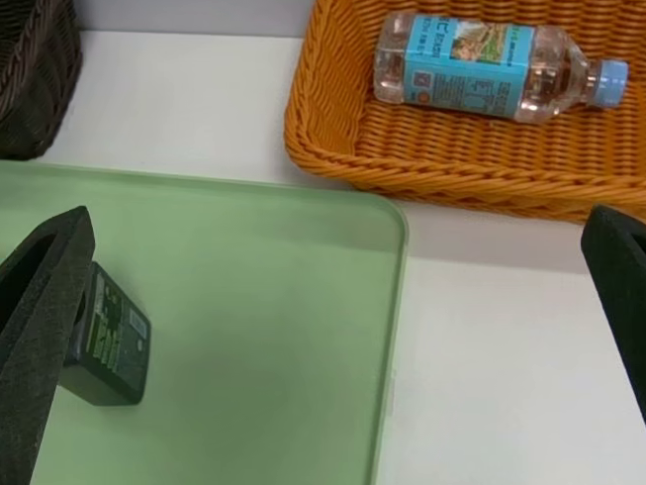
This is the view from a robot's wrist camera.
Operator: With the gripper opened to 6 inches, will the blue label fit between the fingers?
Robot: yes
